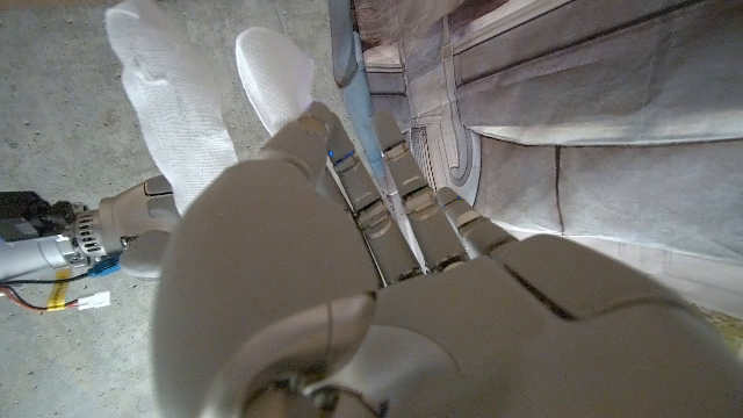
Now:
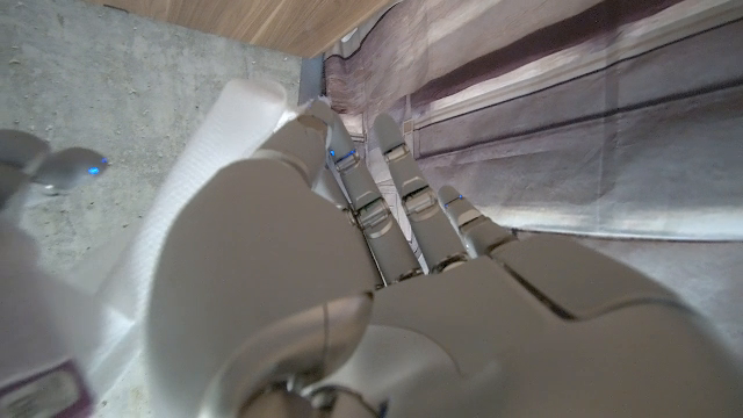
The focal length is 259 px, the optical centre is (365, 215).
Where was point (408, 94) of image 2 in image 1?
[444, 15]
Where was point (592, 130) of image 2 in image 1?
[645, 33]
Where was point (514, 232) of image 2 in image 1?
[558, 150]
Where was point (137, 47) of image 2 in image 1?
[191, 31]
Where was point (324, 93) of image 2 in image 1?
[356, 27]
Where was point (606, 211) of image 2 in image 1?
[650, 120]
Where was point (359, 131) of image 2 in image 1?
[396, 62]
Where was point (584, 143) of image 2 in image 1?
[634, 49]
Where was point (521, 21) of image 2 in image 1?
out of view
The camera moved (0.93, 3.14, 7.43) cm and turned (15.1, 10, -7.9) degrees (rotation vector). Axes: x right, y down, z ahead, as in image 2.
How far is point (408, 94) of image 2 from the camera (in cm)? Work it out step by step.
Match in image 1: (444, 15)
Lens distortion: small, but non-square pixels can throw off triangulation
Depth by eye ≈ 51.7 cm
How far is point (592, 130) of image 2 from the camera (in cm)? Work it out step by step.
Match in image 1: (645, 33)
Lens distortion: small, but non-square pixels can throw off triangulation
Depth by eye ≈ 29.3 cm
